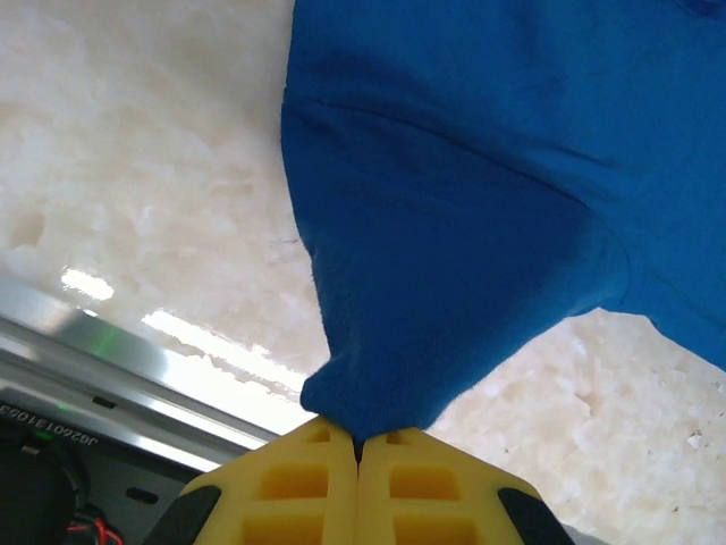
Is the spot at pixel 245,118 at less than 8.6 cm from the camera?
No
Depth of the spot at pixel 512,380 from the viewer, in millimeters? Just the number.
273
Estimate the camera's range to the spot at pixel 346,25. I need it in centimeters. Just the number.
20.1
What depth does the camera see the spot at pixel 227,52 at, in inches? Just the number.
7.6
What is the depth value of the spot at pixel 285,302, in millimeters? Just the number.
227
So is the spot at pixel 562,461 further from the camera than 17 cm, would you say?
Yes
